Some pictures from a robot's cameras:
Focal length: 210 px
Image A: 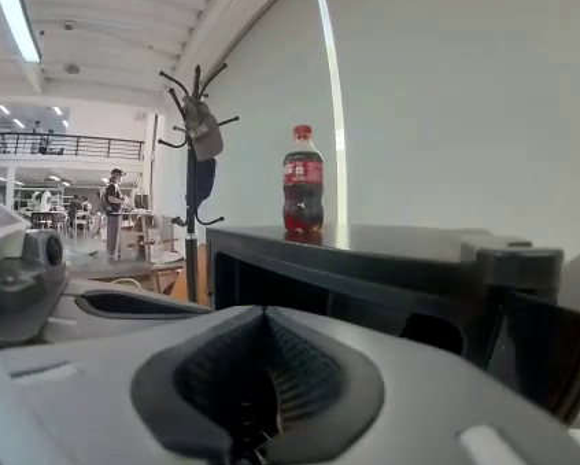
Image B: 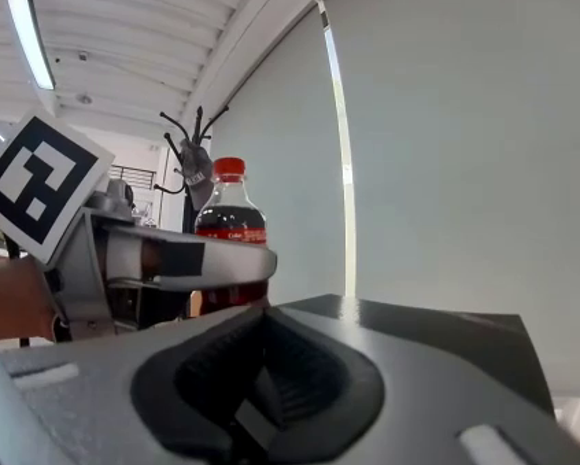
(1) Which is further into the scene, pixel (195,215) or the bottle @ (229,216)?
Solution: Pixel (195,215)
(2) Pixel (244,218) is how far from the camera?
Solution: 14.9 centimetres
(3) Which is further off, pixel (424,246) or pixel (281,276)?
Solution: Pixel (281,276)
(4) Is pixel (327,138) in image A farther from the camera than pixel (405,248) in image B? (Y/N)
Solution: Y
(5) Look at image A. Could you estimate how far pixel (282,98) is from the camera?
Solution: 98.5 centimetres
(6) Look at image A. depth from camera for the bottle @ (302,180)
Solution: 28.4 centimetres
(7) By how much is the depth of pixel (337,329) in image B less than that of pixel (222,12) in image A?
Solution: 97.6 centimetres
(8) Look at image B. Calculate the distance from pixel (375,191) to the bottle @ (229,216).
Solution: 62.5 centimetres
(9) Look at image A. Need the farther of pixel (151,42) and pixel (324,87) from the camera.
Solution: Pixel (151,42)
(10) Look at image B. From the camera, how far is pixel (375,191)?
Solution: 66.4 centimetres
